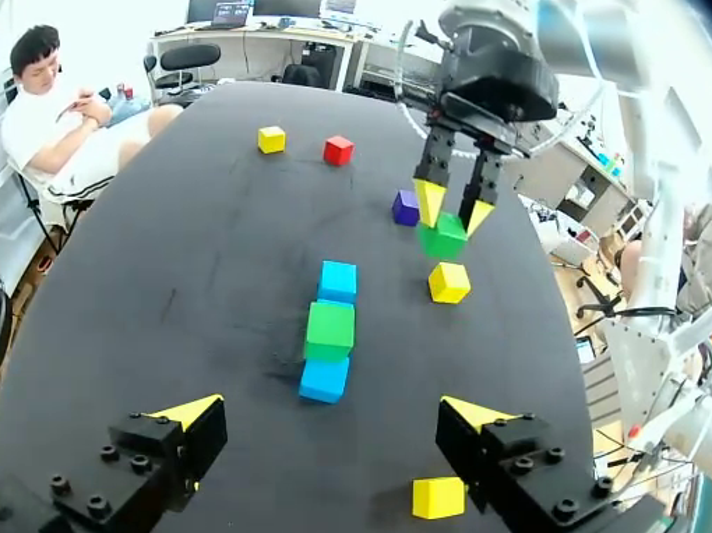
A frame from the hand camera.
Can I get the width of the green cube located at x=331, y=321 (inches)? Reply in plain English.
The width of the green cube located at x=331, y=321 is 1.2 inches.
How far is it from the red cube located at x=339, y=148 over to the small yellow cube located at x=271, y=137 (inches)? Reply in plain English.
The direct distance between the red cube located at x=339, y=148 and the small yellow cube located at x=271, y=137 works out to 3.9 inches.
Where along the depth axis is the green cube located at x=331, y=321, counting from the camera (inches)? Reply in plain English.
The distance from the camera to the green cube located at x=331, y=321 is 7.6 inches.
